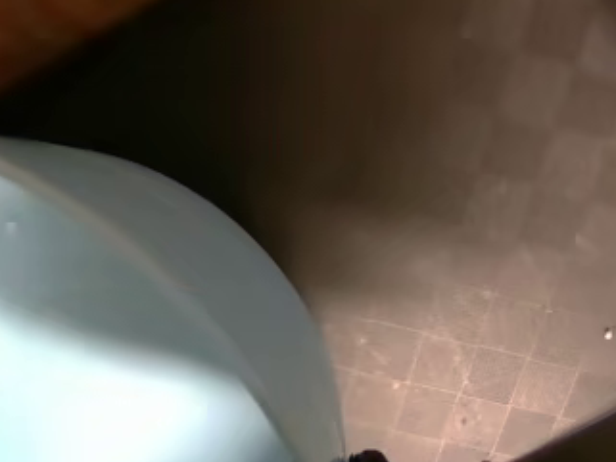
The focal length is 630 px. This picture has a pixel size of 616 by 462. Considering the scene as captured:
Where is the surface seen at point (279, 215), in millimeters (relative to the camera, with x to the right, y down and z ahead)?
(-6, -3, 130)

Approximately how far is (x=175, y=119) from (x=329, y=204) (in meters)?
0.04

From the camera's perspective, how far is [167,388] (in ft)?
0.44

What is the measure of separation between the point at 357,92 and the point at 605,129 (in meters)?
0.05

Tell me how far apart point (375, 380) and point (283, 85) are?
0.07 metres

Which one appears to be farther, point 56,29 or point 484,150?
point 484,150

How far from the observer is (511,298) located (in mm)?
134

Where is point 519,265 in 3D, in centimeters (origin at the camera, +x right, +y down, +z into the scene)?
(4.5, 0.7, 13.2)

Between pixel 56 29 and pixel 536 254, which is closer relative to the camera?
pixel 56 29

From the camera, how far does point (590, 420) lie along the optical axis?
0.14 meters

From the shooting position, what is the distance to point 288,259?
5.19 inches

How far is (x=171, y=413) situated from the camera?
0.449 ft

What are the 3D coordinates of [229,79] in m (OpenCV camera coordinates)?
(-0.015, -0.029, 0.123)

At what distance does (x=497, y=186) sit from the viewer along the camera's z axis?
12.8 centimetres

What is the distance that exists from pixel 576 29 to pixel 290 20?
0.06 meters

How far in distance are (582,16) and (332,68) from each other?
0.05m

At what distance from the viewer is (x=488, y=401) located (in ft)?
0.46

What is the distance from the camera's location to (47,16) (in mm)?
102

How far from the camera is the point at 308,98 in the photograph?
0.407 feet

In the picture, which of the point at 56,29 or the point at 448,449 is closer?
the point at 56,29

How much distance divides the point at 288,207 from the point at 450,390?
5.5 centimetres
